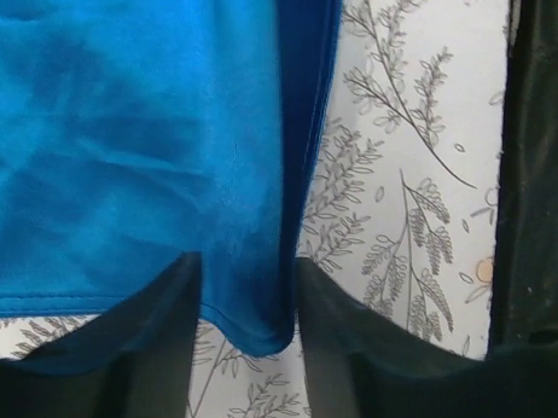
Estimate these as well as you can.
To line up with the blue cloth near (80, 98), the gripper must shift left.
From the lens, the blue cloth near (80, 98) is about sixteen centimetres away.
